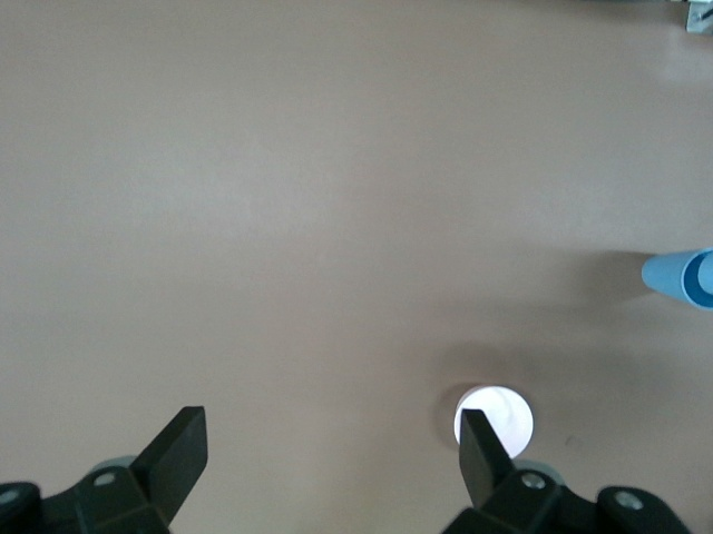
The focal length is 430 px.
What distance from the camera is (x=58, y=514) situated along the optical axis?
102 mm

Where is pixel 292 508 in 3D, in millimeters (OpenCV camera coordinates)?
(-112, 394, 712)

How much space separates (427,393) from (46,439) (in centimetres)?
63.7

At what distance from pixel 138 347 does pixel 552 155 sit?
72.1 cm

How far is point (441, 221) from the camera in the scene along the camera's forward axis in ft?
2.199

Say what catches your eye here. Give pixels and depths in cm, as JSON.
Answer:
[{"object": "cups", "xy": [680, 278], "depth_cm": 56.2}]

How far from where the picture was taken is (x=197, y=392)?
0.701m

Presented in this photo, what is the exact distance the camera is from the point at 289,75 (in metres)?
0.658

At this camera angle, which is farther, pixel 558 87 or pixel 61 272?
pixel 61 272

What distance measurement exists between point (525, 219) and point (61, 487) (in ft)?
2.882

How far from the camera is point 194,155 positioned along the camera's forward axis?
671mm

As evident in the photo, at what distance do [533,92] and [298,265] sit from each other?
44.6 cm

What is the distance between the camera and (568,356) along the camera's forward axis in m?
0.681

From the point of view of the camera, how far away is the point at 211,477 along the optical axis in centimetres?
71.2

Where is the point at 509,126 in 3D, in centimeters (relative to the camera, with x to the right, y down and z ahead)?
(22.8, -22.2, 65.6)

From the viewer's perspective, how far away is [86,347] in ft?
2.296
